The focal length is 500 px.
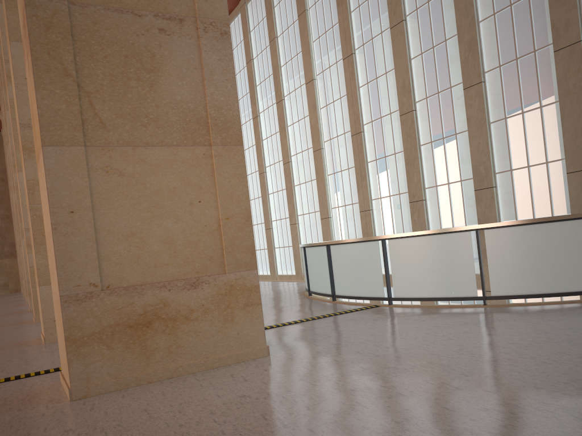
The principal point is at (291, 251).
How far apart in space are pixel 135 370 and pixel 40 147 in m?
3.48

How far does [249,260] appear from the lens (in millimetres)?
8299

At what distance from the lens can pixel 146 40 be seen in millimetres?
7669

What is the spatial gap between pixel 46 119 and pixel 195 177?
2.22 m

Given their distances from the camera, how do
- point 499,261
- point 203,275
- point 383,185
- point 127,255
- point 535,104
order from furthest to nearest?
point 383,185 > point 535,104 > point 499,261 > point 203,275 > point 127,255

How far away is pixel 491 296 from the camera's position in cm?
1079

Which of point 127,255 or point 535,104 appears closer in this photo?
point 127,255

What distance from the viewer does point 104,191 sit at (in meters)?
7.28

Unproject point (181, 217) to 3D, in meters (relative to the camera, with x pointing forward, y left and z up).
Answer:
(7.81, 1.71, 0.53)

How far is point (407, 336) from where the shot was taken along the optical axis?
861 centimetres

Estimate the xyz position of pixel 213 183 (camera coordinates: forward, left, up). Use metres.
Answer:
(8.09, 1.25, 1.09)

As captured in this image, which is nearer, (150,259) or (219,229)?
(150,259)

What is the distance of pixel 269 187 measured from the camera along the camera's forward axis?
31.1m

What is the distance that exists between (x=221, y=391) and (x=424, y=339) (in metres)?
3.54

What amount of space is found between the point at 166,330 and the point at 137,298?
65cm

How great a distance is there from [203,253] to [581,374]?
17.6 feet

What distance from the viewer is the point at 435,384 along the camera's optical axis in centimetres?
581

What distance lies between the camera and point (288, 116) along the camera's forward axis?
2811 centimetres

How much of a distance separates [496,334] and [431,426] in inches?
157

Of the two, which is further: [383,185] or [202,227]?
[383,185]

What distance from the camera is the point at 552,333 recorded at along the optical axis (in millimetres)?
7667

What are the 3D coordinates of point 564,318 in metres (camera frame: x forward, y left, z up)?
(8.64, -4.70, -1.17)

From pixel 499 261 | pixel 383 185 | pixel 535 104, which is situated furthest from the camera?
pixel 383 185
